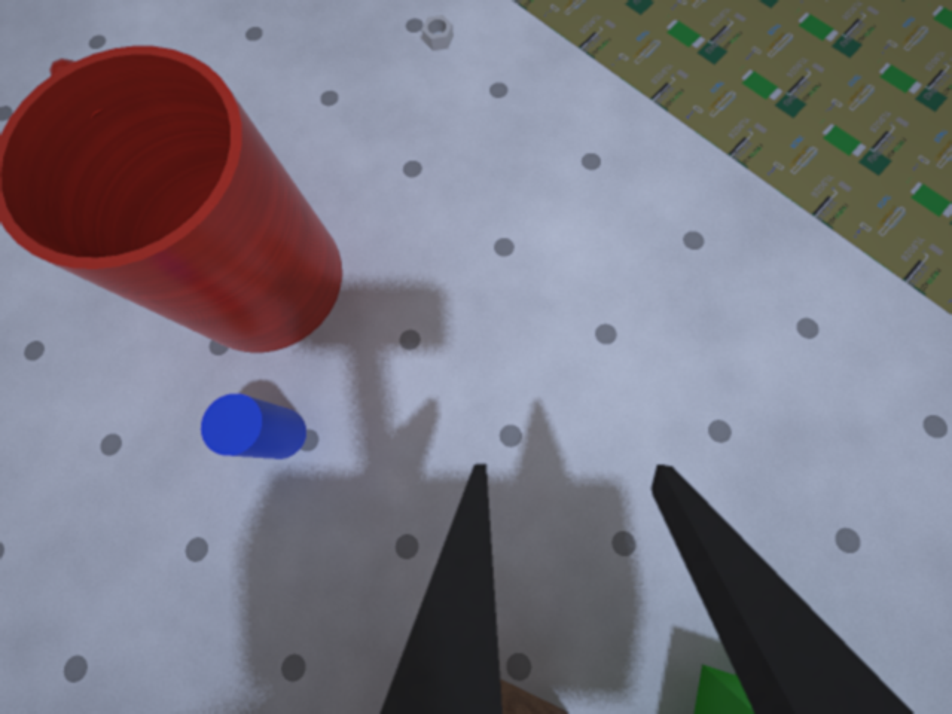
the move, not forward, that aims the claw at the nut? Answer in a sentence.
Relative to where the gripper currently aims, the nut lies 34 mm left and 102 mm up.
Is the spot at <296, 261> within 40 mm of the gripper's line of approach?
no
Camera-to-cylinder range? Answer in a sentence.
Judging by eye, the cylinder is 155 mm from the camera.
